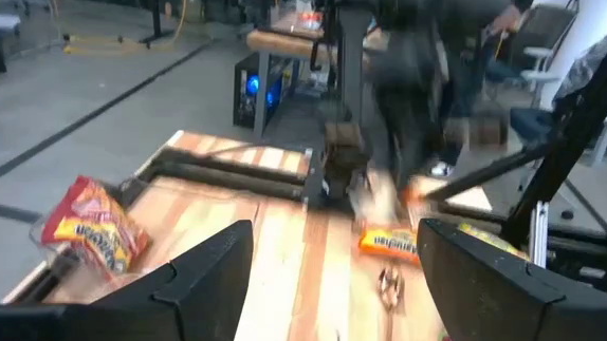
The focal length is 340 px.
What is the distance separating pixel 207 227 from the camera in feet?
1.964

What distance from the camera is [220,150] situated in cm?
81.0

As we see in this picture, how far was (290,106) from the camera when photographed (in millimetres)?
2717

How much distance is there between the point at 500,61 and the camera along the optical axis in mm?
3057

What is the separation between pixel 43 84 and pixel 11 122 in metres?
0.683

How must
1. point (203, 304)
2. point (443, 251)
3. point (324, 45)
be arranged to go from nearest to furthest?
1. point (203, 304)
2. point (443, 251)
3. point (324, 45)

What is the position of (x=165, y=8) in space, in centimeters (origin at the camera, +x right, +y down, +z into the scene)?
(-180.1, -211.4, 451.1)

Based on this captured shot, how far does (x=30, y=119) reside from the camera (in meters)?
2.421

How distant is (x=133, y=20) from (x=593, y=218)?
549.5 cm

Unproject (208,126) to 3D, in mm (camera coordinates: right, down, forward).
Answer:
(-727, -341, 2657)

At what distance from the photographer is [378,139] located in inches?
12.77

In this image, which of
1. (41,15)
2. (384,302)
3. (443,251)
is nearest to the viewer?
(443,251)

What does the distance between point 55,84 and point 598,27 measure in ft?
15.081

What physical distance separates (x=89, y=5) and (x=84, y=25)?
810mm

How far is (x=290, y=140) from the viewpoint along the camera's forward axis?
228.6 centimetres

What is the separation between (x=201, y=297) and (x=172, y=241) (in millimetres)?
541

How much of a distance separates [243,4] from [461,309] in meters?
4.906

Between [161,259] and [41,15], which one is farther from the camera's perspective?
[41,15]

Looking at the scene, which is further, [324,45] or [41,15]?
[41,15]

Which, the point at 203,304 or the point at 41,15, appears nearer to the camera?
the point at 203,304

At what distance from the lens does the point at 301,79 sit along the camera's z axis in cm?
290.9

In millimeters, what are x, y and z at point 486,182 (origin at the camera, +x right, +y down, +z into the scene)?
(331, 21, 608)

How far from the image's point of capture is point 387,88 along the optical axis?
31.7cm
